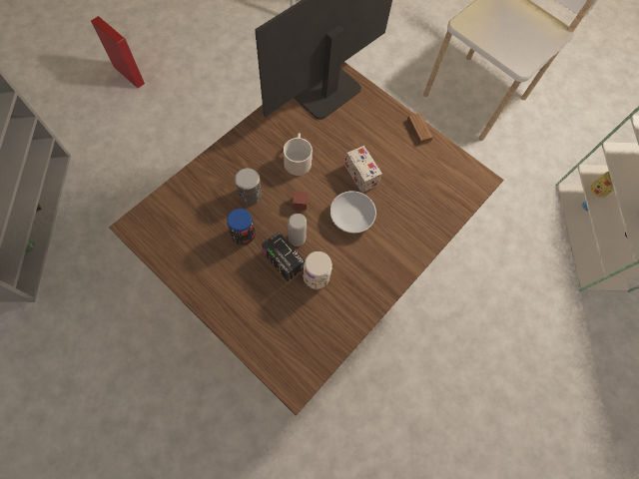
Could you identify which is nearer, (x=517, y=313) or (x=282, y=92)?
(x=282, y=92)

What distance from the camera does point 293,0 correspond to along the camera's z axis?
8.143ft

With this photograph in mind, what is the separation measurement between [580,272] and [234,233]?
1.65 metres

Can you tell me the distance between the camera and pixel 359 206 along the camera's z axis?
1474 millimetres

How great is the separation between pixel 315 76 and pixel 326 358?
0.91m

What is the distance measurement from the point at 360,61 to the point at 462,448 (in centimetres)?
197.5

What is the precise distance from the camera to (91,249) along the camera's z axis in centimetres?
203.5

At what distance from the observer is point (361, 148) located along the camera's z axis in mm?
1478

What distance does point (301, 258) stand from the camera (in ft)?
4.33

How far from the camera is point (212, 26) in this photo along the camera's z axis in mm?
2573

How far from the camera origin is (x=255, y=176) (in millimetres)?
1379

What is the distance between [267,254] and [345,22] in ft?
2.49

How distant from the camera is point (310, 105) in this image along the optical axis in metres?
1.61

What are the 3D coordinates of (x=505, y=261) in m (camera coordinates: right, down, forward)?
(0.858, 0.103, 2.111)

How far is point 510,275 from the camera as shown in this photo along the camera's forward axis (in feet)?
6.84

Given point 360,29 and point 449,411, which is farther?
point 449,411

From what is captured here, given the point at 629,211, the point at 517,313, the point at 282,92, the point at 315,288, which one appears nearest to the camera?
the point at 315,288

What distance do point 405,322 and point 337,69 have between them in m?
1.08

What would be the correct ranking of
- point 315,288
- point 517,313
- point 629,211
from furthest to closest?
1. point 517,313
2. point 629,211
3. point 315,288

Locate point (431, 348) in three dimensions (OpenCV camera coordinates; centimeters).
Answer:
(47.6, 46.3, 194.2)

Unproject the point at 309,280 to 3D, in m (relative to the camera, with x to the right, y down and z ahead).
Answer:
(-0.030, 0.119, 1.312)

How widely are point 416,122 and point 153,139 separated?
1349mm

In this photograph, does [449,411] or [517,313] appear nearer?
[449,411]
